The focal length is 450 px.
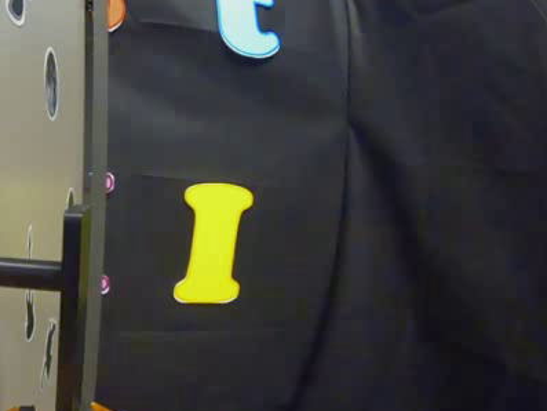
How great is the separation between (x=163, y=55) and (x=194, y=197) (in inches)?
9.26

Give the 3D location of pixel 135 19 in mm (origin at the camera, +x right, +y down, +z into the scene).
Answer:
(-171, -306, 580)

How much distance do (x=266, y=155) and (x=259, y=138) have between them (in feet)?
0.097

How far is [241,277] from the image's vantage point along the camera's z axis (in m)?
0.676

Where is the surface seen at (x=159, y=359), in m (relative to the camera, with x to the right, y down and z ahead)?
(-0.155, 0.263, 0.626)

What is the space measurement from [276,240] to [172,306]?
0.193 metres

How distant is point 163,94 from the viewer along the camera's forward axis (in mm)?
602

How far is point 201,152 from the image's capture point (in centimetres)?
63.2

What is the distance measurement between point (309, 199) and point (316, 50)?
27.5cm

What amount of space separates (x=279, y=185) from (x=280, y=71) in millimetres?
201

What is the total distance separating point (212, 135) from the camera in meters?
0.639

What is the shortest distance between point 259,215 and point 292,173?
9.2 cm

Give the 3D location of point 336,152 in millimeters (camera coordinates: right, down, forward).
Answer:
(109, -96, 742)

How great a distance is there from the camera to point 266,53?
67.7 cm

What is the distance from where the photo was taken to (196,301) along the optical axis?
2.118 ft

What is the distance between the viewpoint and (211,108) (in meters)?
0.636

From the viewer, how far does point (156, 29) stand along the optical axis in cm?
59.4

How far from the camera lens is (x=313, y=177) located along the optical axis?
722 millimetres
